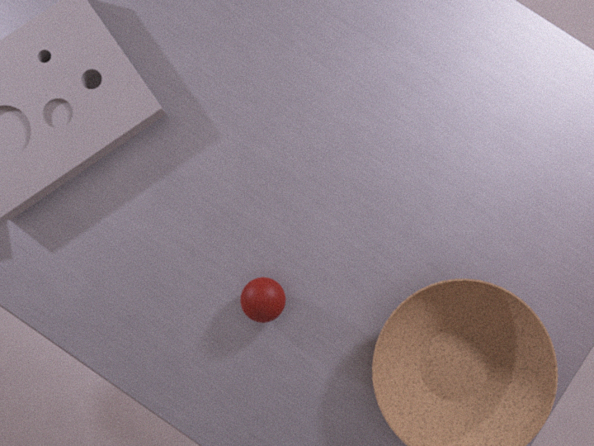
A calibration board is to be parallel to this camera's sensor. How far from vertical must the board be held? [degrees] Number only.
85
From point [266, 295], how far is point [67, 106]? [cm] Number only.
26.7
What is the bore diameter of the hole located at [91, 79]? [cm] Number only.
2.0
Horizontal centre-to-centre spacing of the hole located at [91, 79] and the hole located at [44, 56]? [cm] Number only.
5.2
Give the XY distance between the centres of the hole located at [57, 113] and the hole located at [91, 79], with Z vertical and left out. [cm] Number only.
4.6
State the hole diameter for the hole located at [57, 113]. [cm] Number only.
2.9
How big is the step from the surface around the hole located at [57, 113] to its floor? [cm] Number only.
0.4
